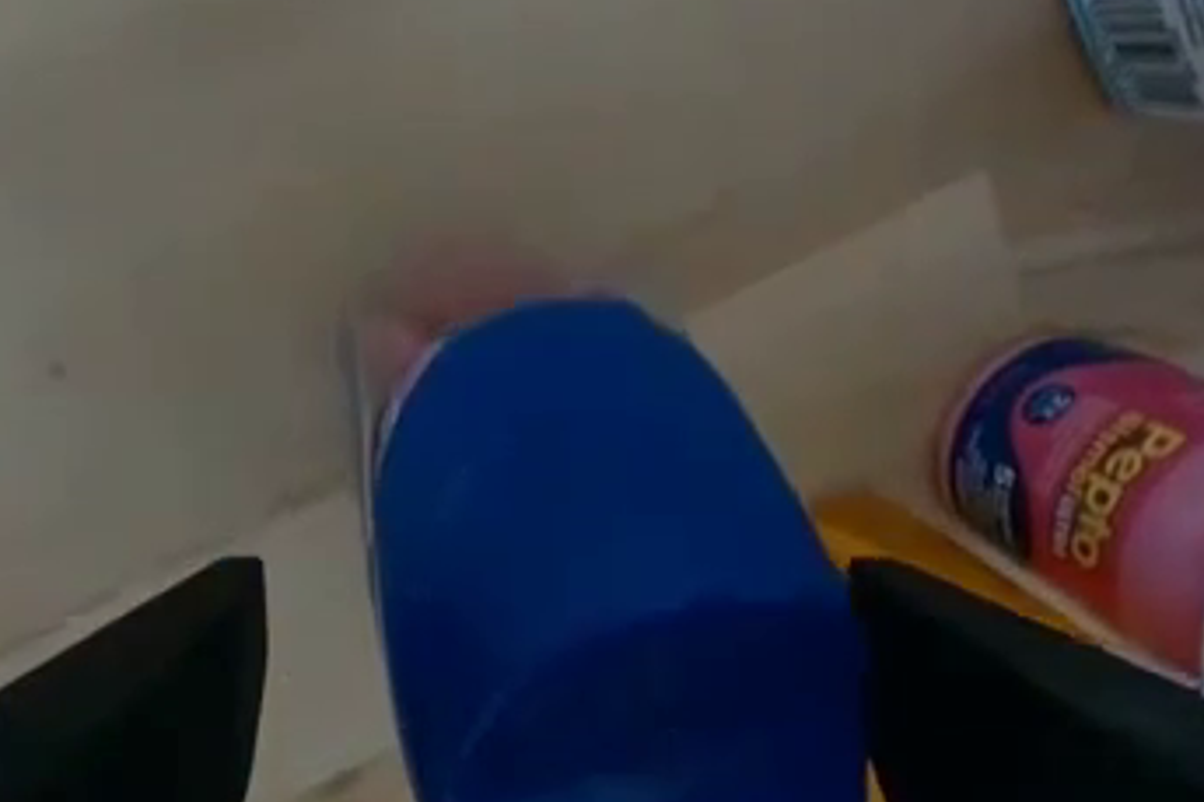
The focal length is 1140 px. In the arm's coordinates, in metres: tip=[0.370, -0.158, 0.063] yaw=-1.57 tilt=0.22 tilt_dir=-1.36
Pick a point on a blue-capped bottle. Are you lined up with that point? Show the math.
Blue-capped bottle: at (617, 653)
Where the gripper would land: (570, 614)
Offset right in the image ≈ -0.003 m
Offset up in the image ≈ 0.008 m (as if seen from straight overhead; perspective puts the point's pixel below the landing spot)
Image right, in the arm's axes = (cos(yaw), sin(yaw)) = (cos(-1.57), sin(-1.57)) = (0.001, -1.000)
Image up, in the arm's axes = (-sin(yaw), cos(yaw)) = (1.000, 0.001)
Move = offset right · image right + offset up · image up = -0.003 · (0.001, -1.000) + 0.008 · (1.000, 0.001) = (0.008, 0.003) m
Target = tip + move = (0.370, -0.158) + (0.008, 0.003) = (0.378, -0.155) m
Length of the move = √(0.008² + 0.003²) = 0.009 m
Lined up (within 0.02 m)? 0.009 < 0.02, so yes
